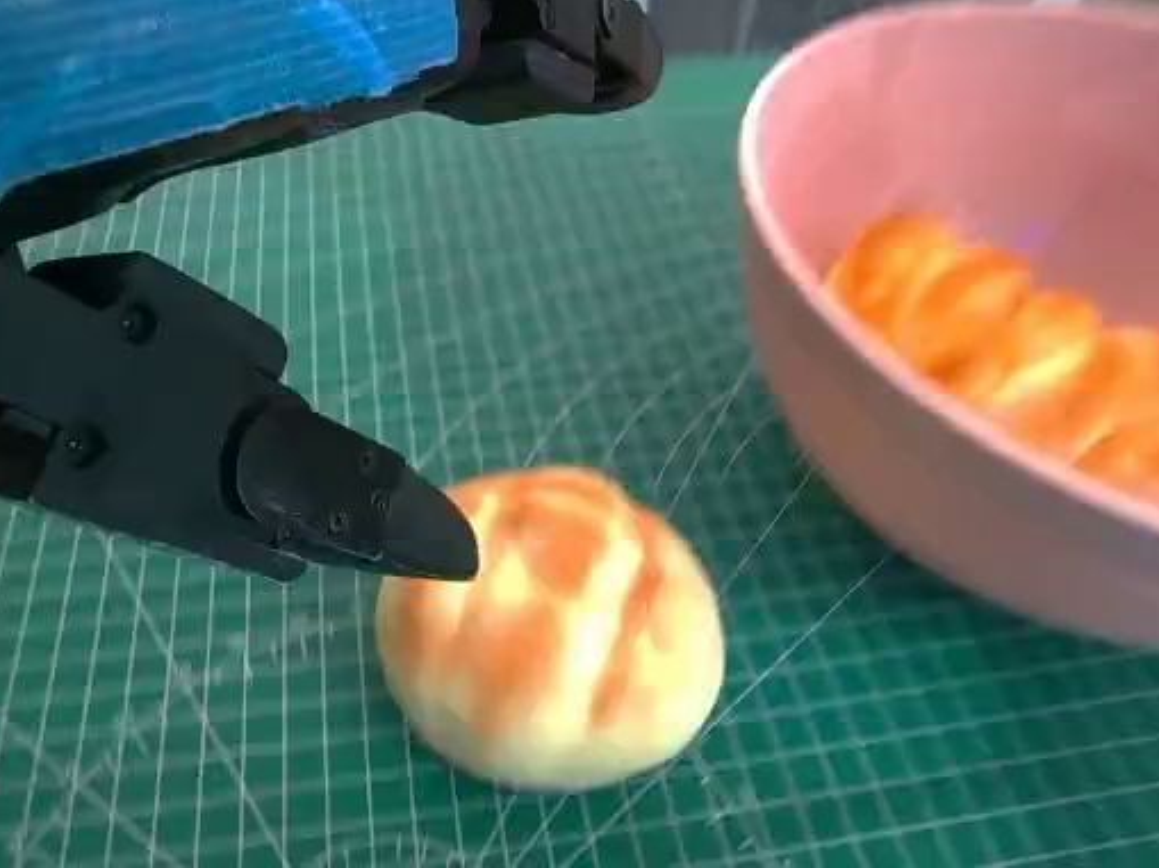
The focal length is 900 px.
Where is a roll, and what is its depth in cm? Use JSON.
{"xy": [554, 627], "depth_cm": 19.1}
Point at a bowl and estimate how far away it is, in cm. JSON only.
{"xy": [939, 438], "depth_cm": 16.7}
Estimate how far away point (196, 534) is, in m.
0.089
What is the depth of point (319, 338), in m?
0.312
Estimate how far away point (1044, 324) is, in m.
0.222
